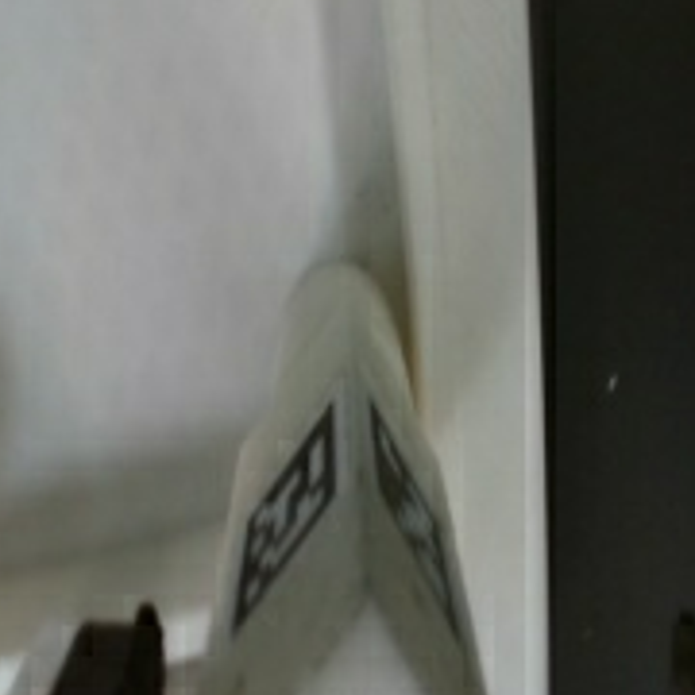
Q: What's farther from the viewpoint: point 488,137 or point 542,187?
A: point 542,187
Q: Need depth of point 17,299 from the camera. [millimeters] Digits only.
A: 156
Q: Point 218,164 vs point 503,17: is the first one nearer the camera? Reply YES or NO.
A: NO
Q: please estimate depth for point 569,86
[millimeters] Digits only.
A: 155
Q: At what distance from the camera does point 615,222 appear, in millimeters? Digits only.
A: 162
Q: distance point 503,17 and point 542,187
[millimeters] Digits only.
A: 45
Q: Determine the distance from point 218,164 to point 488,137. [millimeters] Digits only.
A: 67
